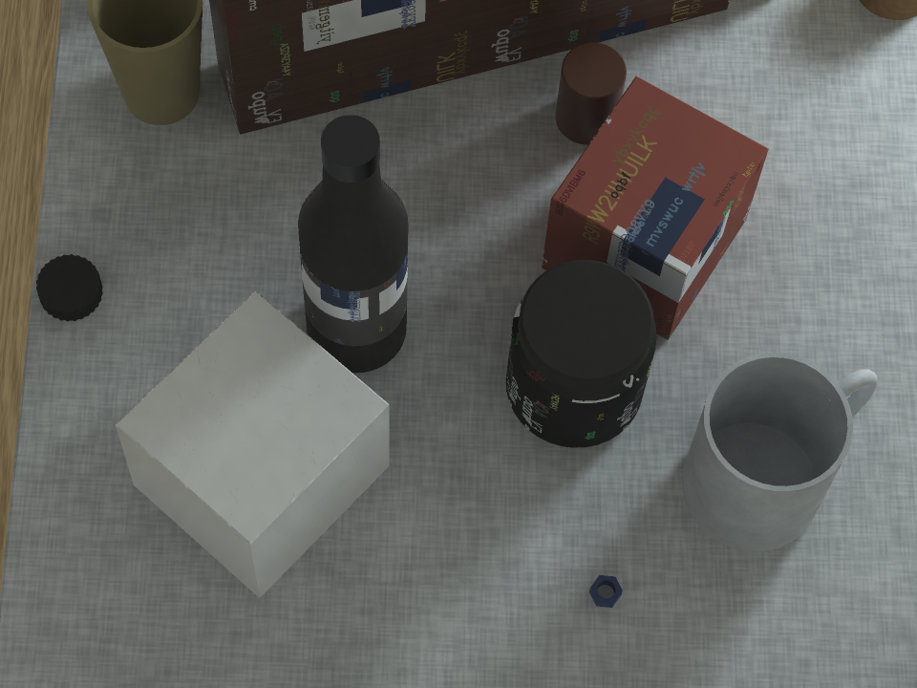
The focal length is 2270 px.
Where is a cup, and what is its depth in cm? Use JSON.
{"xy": [158, 70], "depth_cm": 133.9}
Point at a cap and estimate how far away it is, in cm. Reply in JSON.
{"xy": [69, 288], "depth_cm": 135.3}
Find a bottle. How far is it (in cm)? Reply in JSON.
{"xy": [354, 251], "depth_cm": 121.2}
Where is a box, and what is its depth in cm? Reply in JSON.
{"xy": [656, 198], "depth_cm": 129.8}
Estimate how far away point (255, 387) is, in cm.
124.0
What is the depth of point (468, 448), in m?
1.333
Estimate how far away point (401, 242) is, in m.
1.230
